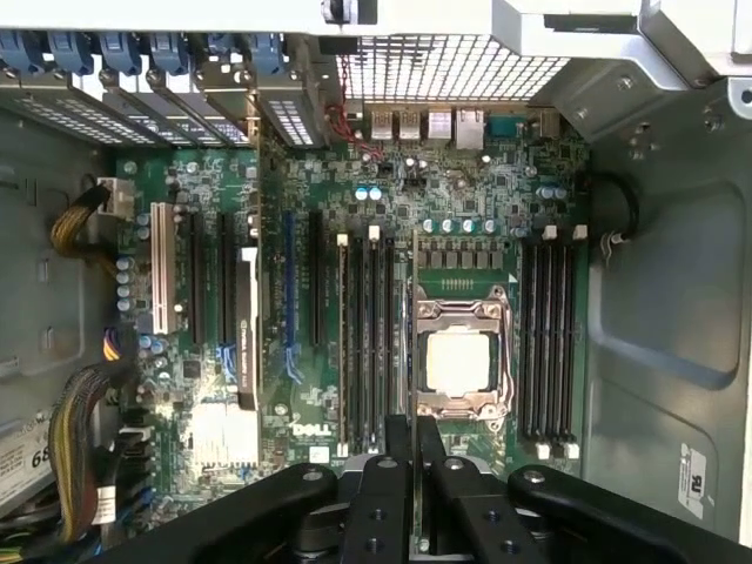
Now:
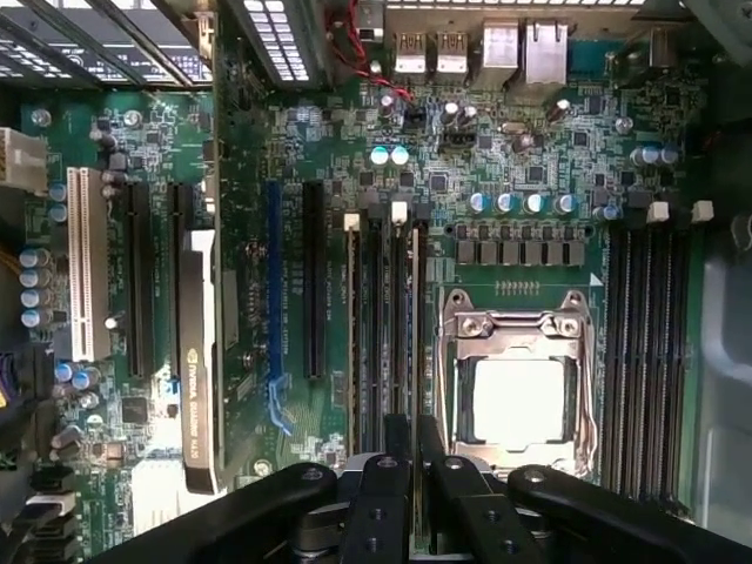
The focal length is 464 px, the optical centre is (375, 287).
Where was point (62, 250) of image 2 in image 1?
[144, 258]
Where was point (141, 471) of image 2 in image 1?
[197, 411]
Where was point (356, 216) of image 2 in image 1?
[345, 236]
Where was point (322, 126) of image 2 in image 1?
[322, 172]
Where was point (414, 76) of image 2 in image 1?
[385, 140]
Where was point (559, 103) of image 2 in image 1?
[484, 158]
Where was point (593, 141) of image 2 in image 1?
[510, 182]
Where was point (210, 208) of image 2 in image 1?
[254, 234]
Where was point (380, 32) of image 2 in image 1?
[360, 115]
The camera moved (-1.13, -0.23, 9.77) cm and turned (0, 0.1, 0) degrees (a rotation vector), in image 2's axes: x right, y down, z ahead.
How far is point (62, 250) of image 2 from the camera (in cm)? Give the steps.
In image 1: (144, 258)
Lens distortion: small
Without the rotation = (144, 258) rotated by (0, -0.1, 0) degrees = (143, 258)
Shift in x = 143 - 62 = 81 px
Pixels from centre = 143 - 375 = -232 px
Depth = (focal length · move right - pixels from centre · move ahead) / shift = (464 · (-1.13) - (-232) · 9.77) / 81 = (-524.32 - (-2266.64)) / 81 = 1742.32 / 81 = 21.5 cm
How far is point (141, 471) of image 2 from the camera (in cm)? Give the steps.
In image 1: (197, 411)
Lens distortion: small
Without the rotation = (197, 411) rotated by (0, -0.1, 0) degrees = (196, 411)
Shift in y = 411 - 471 = -60 px
Pixels from centre = 411 - 287 = 124 px
Depth = (focal length · move down - pixels from centre · move ahead) / shift = (464 · (-0.23) - 124 · 9.77) / (-60) = (-106.72 - 1211.48) / (-60) = -1318.2 / (-60) = 22.0 cm
